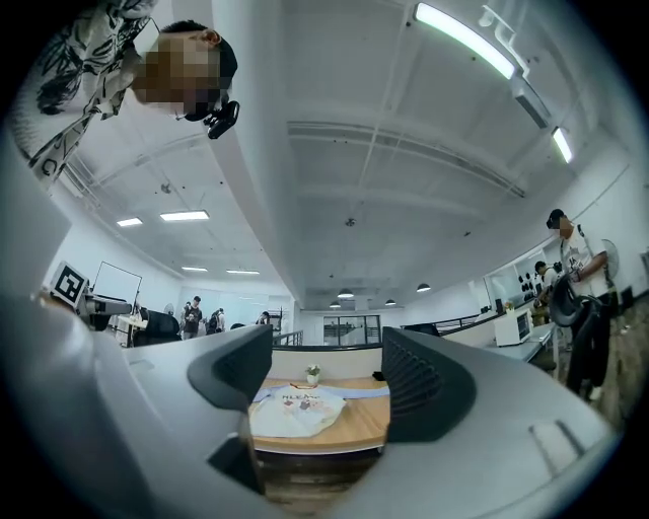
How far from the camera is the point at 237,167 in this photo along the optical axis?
3.029 ft

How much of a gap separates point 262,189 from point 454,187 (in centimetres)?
368.7

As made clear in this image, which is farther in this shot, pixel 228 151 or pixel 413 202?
pixel 413 202

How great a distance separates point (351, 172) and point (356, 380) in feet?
9.431

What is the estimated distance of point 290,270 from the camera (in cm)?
308.6

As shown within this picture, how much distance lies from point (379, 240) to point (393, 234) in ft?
1.455

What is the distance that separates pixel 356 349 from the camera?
1.167 metres

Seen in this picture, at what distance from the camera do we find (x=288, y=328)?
513.2 centimetres

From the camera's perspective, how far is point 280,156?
1.653m

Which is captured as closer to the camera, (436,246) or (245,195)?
(245,195)

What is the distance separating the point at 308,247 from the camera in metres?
4.543

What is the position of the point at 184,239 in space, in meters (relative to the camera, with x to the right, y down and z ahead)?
(-4.774, -0.474, 4.116)

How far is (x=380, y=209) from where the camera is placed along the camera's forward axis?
3.279 meters

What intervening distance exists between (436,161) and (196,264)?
8.143m

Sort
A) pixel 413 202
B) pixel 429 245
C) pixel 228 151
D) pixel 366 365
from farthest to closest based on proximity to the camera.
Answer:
pixel 429 245, pixel 413 202, pixel 366 365, pixel 228 151

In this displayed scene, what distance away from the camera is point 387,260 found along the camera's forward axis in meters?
5.297

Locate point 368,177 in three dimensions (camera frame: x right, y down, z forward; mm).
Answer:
(803, -1398, 2607)
